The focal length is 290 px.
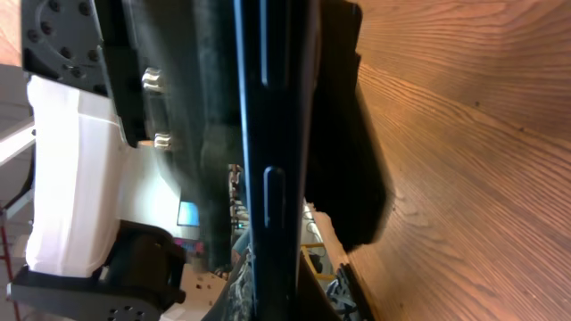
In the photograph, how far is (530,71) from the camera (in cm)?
30.0

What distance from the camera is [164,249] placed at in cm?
32.4

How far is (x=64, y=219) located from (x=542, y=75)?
45.8cm

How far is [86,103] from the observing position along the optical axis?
0.188 m

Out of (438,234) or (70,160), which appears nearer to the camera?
(70,160)

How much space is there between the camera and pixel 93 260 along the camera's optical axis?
0.254 m

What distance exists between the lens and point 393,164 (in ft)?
1.635

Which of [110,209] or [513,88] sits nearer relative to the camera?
[110,209]

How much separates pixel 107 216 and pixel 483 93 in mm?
428

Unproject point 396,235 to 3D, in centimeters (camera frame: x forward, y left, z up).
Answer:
(46.1, -18.2, -12.3)

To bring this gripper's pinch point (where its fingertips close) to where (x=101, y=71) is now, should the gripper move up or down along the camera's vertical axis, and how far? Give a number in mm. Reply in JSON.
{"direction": "up", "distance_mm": 85}

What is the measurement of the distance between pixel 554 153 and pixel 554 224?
0.065 m

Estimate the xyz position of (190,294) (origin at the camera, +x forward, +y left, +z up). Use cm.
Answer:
(31.7, 10.2, -15.0)

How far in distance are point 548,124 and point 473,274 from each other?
0.176 m

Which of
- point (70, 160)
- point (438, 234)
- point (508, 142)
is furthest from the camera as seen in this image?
point (438, 234)

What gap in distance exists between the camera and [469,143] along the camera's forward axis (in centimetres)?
35.8

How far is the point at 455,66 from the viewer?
0.400 meters

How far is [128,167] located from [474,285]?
384mm

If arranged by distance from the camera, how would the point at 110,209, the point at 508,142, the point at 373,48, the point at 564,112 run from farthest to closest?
the point at 373,48 > the point at 508,142 > the point at 564,112 > the point at 110,209

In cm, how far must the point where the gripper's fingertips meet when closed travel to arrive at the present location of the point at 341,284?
53.2

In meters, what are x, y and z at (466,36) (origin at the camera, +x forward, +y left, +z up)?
(0.390, -0.249, 0.167)

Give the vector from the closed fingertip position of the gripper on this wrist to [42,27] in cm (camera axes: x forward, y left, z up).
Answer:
(5.7, 12.7, 10.5)

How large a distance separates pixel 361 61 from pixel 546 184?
48.4cm

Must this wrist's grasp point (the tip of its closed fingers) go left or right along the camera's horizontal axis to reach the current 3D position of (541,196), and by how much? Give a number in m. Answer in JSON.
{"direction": "right", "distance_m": 0.246}

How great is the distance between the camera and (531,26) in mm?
308

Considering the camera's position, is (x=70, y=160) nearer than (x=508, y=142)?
Yes

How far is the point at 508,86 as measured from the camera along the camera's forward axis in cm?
32.2
